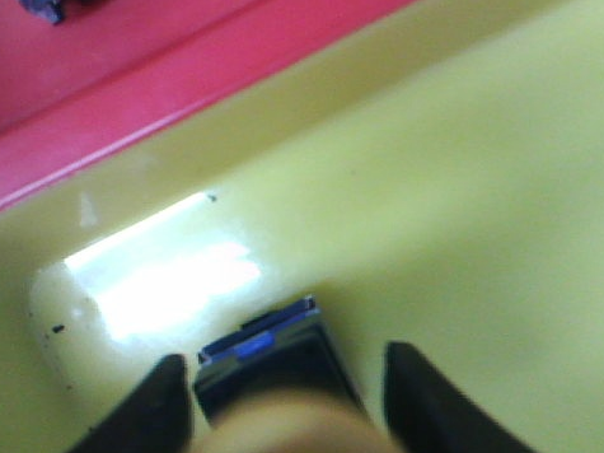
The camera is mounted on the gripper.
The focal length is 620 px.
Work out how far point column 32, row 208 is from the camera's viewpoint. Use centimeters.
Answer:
13 cm
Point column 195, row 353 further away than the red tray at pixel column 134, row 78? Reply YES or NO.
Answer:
YES
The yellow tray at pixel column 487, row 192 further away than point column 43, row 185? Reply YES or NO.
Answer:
YES
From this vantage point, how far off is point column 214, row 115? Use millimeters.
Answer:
134 mm
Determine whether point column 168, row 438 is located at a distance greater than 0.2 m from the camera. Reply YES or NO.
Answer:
NO
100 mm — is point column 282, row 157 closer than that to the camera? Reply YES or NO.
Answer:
NO
